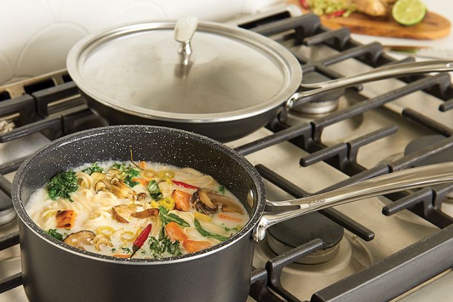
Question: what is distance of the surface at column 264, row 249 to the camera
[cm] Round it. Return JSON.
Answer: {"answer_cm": 98}

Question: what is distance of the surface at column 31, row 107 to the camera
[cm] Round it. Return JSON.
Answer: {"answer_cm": 110}

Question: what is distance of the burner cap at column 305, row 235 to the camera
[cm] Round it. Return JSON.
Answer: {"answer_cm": 96}

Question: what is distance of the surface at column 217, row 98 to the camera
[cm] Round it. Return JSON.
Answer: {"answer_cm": 104}

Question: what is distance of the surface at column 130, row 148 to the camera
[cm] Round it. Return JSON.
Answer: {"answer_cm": 93}

